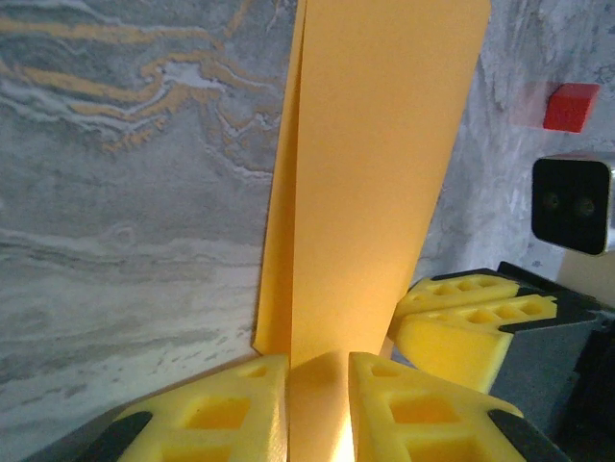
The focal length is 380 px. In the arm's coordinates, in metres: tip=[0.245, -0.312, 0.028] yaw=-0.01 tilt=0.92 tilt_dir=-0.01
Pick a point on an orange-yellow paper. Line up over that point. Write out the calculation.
Orange-yellow paper: at (381, 71)
Going straight down, the gripper lands at: (281, 352)
Offset right in the picture ≈ 0.044 m
Offset up in the picture ≈ 0.067 m
Picture right, in the arm's axes = (cos(yaw), sin(yaw)) = (cos(-0.01), sin(-0.01)) = (1.000, -0.010)
Picture up, in the arm's axes = (-sin(yaw), cos(yaw)) = (0.010, 1.000)
Move = offset right × picture right + offset up × picture up = 0.044 × (1.000, -0.010) + 0.067 × (0.010, 1.000) = (0.045, 0.067) m
Goal = tip + move = (0.245, -0.312) + (0.045, 0.067) = (0.290, -0.245) m
Distance to move = √(0.045² + 0.067²) = 0.081 m
Lined up to begin with (within 0.02 m)? 0.081 ≥ 0.02, so no
